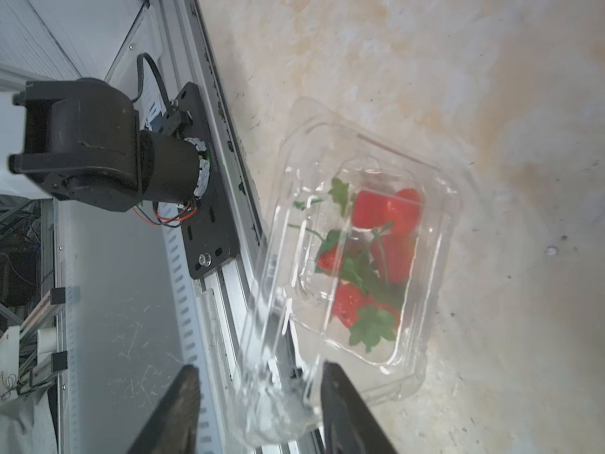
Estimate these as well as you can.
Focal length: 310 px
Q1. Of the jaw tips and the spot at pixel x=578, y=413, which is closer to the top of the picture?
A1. the jaw tips

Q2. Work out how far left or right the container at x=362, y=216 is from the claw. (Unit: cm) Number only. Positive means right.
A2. 6.3

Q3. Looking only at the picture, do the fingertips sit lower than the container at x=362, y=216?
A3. yes

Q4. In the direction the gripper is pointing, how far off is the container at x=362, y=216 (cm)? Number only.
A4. 11.0

